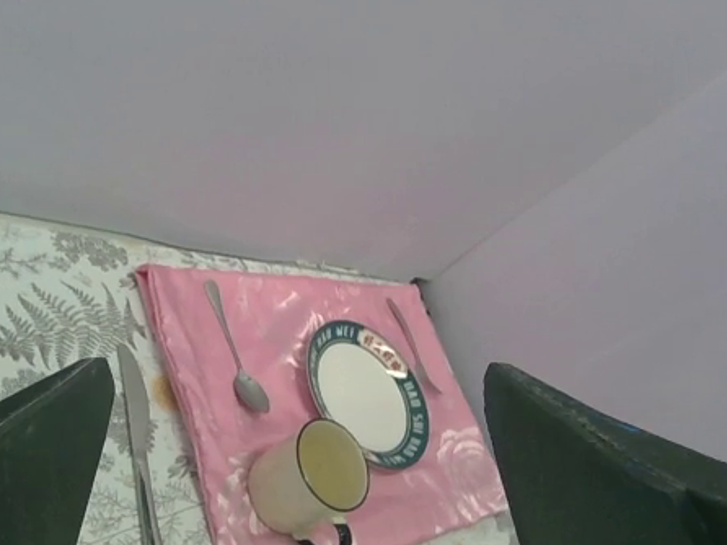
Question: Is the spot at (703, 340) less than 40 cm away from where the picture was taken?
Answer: no

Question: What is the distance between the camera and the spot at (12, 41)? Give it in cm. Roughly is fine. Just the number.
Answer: 46

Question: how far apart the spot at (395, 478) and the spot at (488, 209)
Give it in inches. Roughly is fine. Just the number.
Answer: 16

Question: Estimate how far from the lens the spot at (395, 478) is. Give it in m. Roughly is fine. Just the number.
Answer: 0.75

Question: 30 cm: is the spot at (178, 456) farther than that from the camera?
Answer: yes

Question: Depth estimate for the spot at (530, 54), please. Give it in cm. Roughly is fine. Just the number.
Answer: 69

